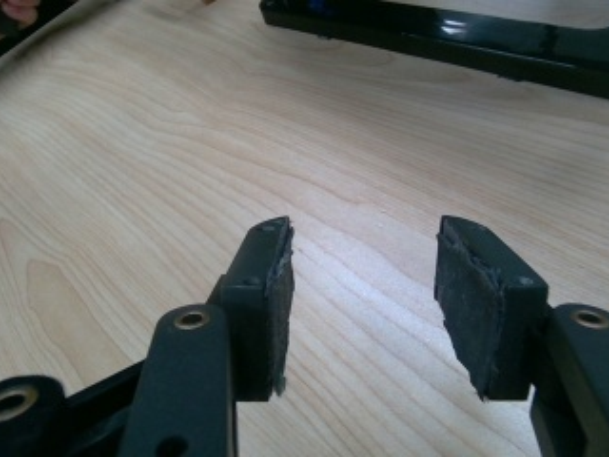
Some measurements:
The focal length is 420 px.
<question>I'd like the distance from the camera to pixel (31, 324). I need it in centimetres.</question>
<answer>It's 22.1 centimetres away.</answer>
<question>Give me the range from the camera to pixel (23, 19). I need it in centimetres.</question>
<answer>The depth is 40.6 centimetres.</answer>
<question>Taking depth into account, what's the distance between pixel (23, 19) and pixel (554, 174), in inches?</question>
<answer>About 18.6 inches.</answer>
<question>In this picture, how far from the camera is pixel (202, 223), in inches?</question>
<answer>8.6 inches, roughly.</answer>
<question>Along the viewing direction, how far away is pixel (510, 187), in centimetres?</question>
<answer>Looks like 16.9 centimetres.</answer>
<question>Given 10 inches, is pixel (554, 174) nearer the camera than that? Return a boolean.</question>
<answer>true</answer>
